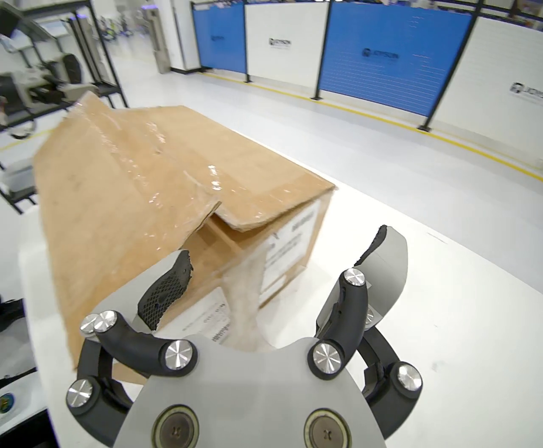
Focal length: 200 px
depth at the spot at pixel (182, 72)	3.98 m
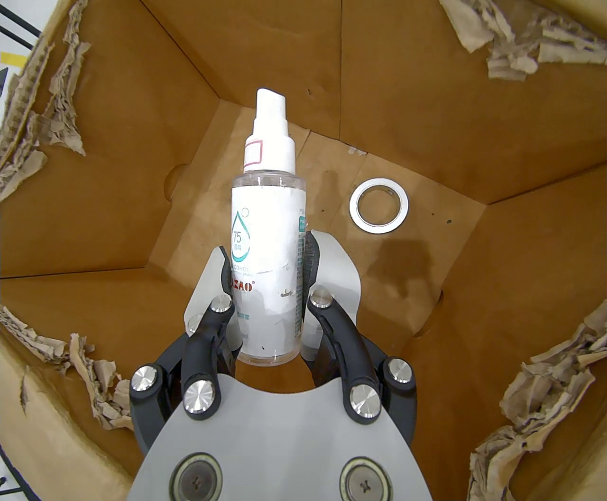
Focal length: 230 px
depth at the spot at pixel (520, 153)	0.12 m
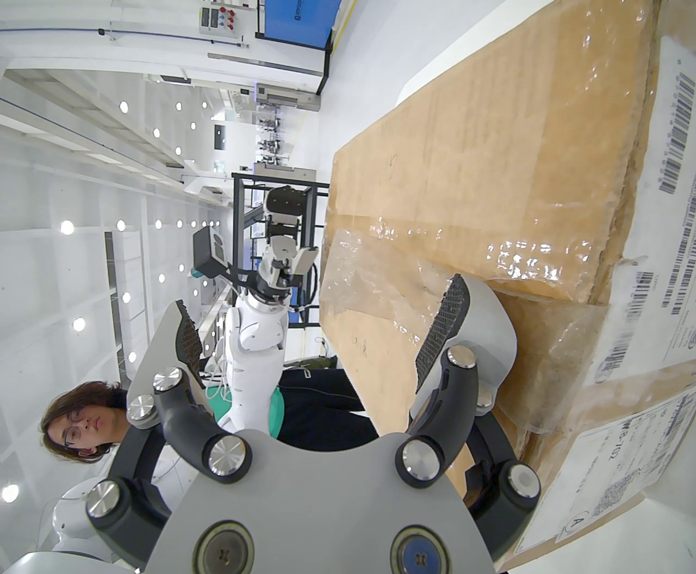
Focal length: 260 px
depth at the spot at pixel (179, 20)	3.07 m
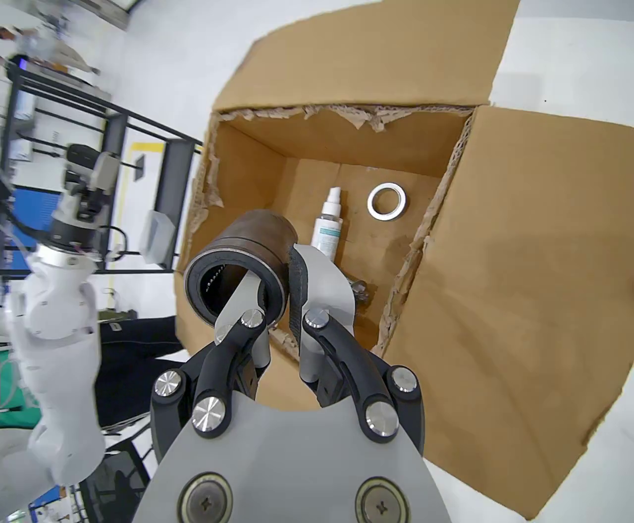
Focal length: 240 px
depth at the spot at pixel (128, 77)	2.81 m
